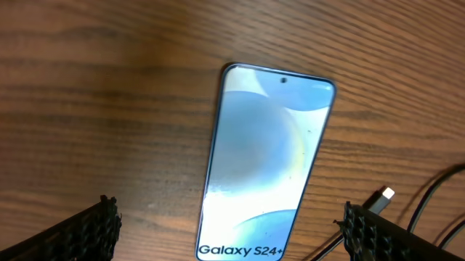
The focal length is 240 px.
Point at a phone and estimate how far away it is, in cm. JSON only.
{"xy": [275, 101], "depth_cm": 15.2}
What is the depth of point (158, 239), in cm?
18.6
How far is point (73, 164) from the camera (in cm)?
15.4
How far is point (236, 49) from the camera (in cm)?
14.3
